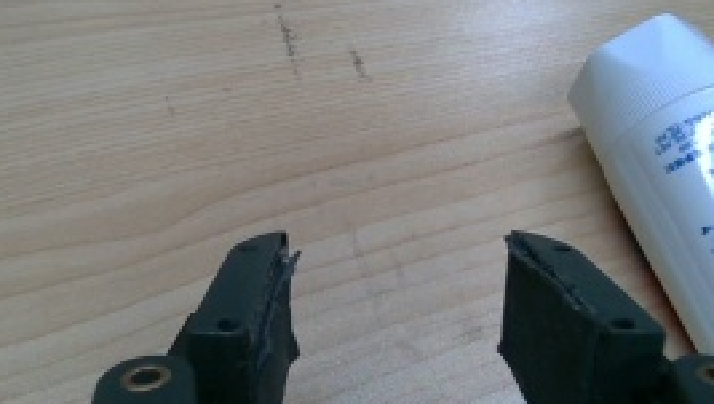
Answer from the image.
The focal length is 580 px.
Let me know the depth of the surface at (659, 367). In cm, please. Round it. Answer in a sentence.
Seen from the camera, the surface at (659, 367) lies at a depth of 7 centimeters.

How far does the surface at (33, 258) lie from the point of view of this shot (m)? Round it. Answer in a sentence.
From the viewpoint of this photo, the surface at (33, 258) is 0.15 meters away.

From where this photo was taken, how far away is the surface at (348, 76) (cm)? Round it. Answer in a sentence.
The surface at (348, 76) lies at roughly 20 centimeters from the camera.

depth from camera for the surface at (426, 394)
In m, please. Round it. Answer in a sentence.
The surface at (426, 394) has a depth from the camera of 0.13 meters.

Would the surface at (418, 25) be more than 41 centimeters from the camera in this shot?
No

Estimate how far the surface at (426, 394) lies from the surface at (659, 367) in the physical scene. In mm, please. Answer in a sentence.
The vector from the surface at (659, 367) to the surface at (426, 394) has a length of 70 millimeters.

